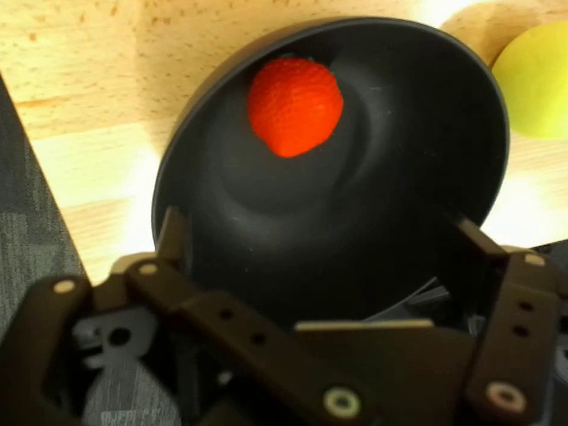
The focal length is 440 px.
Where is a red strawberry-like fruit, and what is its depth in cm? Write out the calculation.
Location: (295, 108)
Endpoints: (272, 60), (315, 147)
Size in the image = √((315 − 272)² + (147 − 60)²) = 97 px
Actual size ≈ 4.4 cm
Depth = focal length × actual size ÷ size in the image = 440 × 4.4 ÷ 97 = 20.0 cm
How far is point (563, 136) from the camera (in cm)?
22.6
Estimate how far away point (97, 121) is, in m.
0.224
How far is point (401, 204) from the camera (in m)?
0.258
